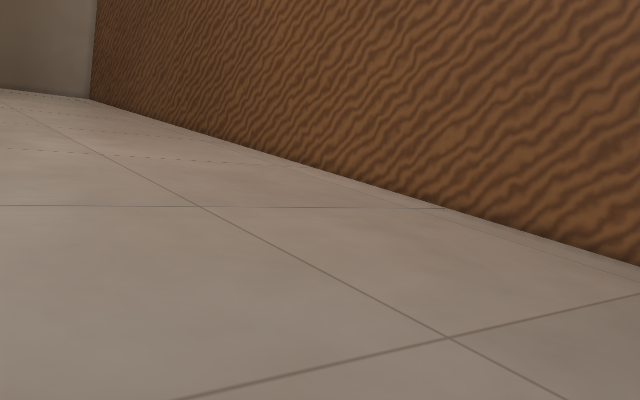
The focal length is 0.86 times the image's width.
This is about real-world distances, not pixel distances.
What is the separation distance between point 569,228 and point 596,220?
53 millimetres

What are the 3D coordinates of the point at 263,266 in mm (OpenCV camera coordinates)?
(-64, 75, 622)

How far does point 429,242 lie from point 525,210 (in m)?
0.348

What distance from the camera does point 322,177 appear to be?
57.89 inches

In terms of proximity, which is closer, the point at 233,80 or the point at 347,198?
the point at 347,198

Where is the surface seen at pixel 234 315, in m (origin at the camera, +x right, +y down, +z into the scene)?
(-0.073, 0.099, 0.473)

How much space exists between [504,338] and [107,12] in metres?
3.188

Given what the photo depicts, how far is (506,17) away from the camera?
1.167 m

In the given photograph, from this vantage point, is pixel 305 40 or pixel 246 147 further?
pixel 246 147

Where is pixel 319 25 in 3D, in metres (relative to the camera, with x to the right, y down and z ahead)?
(-0.002, -0.523, 1.653)

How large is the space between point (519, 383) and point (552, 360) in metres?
0.074

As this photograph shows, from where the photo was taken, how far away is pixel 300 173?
58.27 inches

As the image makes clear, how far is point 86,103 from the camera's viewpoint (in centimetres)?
294.6

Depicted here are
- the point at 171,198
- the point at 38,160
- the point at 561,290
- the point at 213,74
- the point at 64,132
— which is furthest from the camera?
the point at 213,74

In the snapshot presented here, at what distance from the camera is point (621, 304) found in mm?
702

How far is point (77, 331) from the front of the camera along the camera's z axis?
0.400 meters

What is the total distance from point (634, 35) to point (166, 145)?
3.968 feet

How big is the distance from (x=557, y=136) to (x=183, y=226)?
747 mm

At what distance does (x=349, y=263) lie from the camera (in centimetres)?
69.0

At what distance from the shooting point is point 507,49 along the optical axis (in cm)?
116.4

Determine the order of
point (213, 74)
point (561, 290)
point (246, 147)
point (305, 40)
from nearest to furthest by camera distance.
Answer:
point (561, 290)
point (305, 40)
point (246, 147)
point (213, 74)

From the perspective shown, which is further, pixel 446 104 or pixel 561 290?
pixel 446 104

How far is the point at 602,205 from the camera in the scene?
1.009 meters
